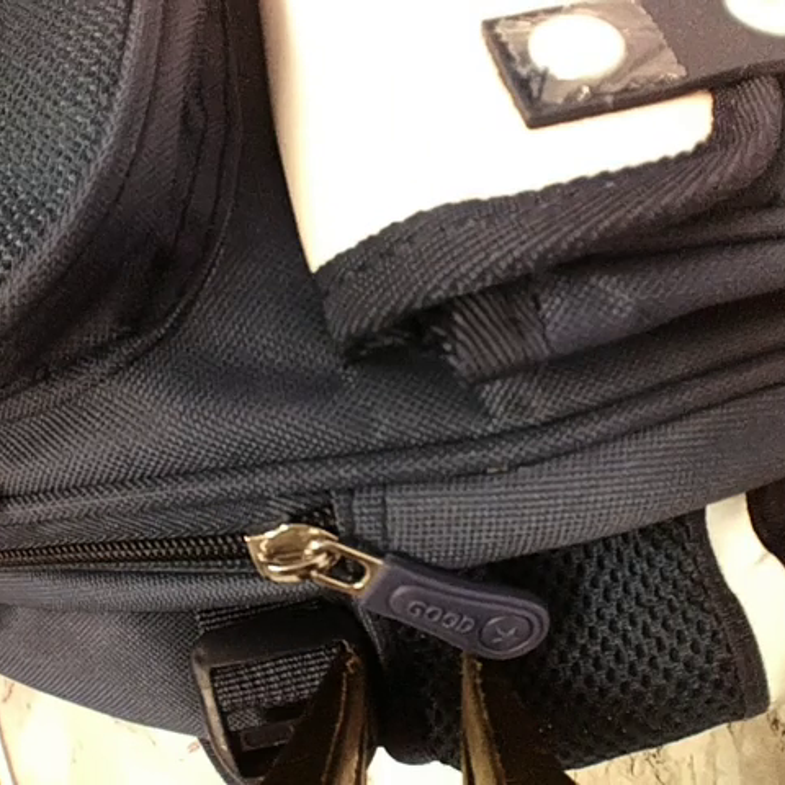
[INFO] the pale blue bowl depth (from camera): Not found
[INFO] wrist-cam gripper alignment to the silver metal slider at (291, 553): Left by 1.7 cm / up by 3.4 cm
